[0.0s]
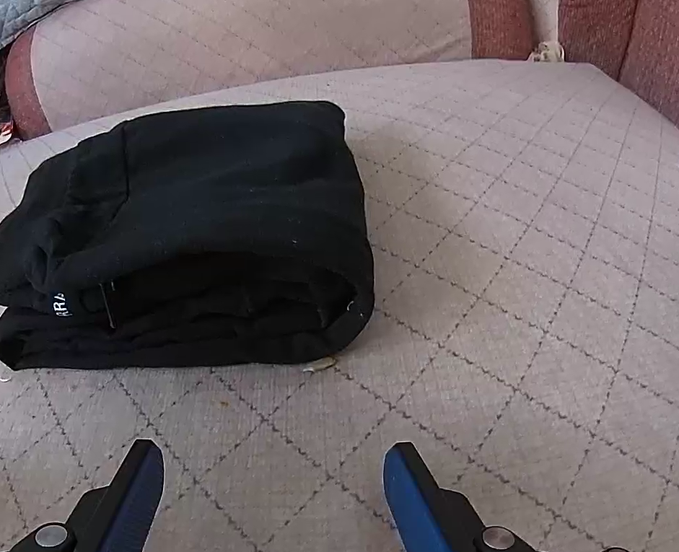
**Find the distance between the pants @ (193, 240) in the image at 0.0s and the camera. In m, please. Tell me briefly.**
0.147 metres from the camera.

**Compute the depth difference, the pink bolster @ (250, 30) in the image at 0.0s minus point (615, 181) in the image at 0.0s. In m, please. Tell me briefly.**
0.234 metres, approximately.

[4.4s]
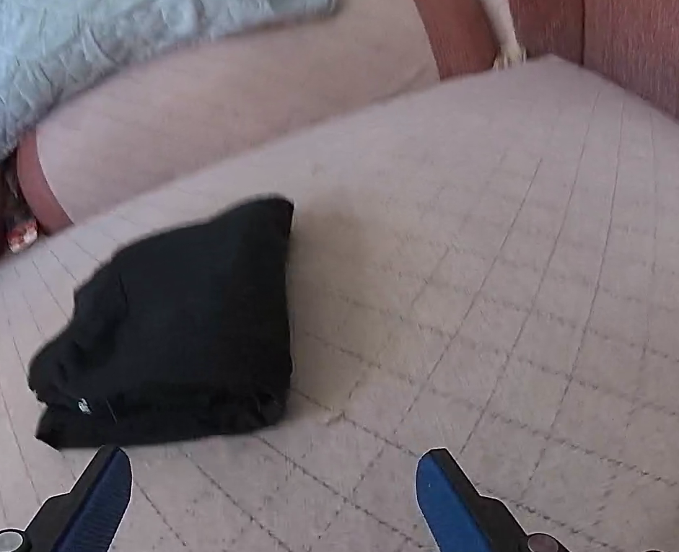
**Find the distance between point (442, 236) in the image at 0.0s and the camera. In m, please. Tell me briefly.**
Close to 0.224 metres.

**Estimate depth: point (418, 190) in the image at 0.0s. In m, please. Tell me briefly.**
Depth: 0.260 metres.

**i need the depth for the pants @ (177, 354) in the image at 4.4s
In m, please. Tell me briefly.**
Around 0.213 metres.

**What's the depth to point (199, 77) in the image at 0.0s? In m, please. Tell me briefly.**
Estimated at 0.527 metres.

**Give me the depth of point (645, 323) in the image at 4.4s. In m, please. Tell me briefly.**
About 0.195 metres from the camera.

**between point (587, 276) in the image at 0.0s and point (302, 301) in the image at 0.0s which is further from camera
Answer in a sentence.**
Point (587, 276) in the image at 0.0s is deeper.

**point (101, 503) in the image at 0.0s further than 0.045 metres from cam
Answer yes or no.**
Yes.

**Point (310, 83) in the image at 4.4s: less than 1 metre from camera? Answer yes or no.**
Yes.

